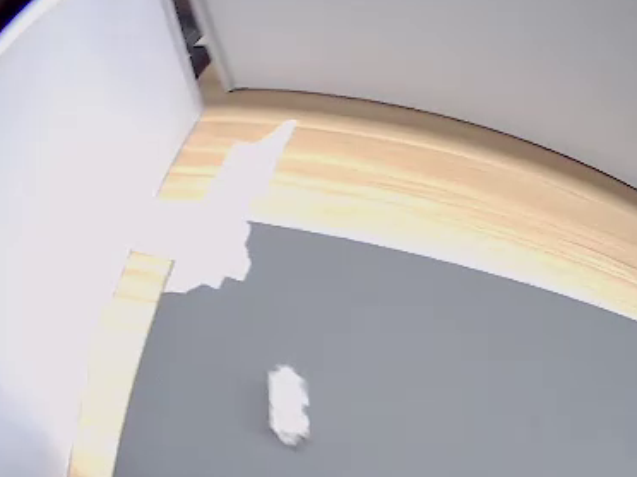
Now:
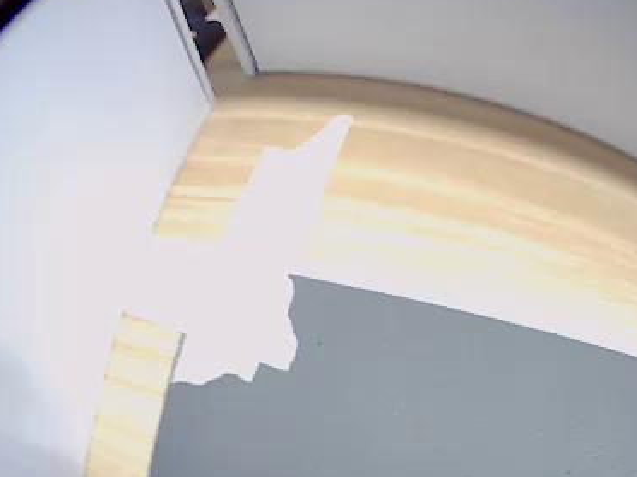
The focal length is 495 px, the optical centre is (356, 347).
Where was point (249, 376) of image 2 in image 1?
[217, 285]
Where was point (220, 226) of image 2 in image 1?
[203, 192]
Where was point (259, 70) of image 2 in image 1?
[235, 87]
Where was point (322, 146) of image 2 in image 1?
[276, 139]
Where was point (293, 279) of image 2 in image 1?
[250, 224]
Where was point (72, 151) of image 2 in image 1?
[111, 133]
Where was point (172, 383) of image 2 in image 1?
[163, 293]
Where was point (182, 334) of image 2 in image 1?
[172, 261]
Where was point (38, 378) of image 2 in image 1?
[71, 282]
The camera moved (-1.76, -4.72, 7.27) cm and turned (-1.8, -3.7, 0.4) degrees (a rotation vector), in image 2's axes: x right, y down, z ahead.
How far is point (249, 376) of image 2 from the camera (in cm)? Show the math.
Same point in image 1: (217, 285)
Lens distortion: too large to triangulate
Estimated depth ≈ 16.4 cm
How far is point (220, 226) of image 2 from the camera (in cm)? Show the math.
Same point in image 1: (203, 192)
Lens distortion: too large to triangulate
Estimated depth ≈ 17.8 cm
